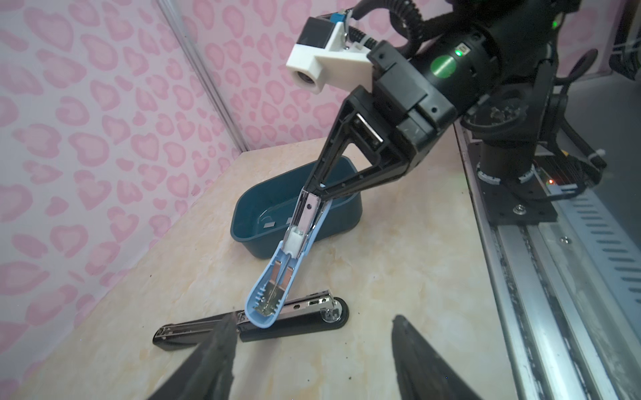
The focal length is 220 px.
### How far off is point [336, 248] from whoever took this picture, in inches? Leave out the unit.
14.7

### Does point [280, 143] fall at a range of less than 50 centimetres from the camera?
No

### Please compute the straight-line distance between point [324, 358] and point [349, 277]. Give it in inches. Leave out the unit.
4.0

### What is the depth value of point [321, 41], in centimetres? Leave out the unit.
18.6

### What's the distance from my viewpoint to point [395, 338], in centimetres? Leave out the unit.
8.9

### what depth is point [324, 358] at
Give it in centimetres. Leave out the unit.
25.9

